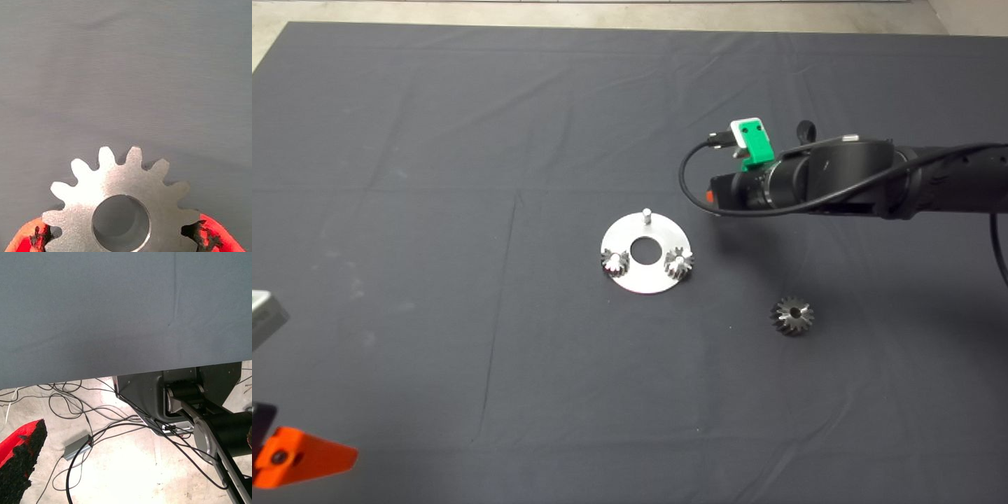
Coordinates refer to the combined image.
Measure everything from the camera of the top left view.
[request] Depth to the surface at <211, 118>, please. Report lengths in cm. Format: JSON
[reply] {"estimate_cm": 17}
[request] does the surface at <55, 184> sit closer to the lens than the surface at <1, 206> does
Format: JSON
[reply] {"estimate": true}
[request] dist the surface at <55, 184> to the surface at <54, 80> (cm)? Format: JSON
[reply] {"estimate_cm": 10}
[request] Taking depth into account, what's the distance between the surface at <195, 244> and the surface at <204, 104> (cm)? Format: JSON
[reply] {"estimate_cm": 10}
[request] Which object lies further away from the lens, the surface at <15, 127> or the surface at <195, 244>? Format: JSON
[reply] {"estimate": "surface at <15, 127>"}
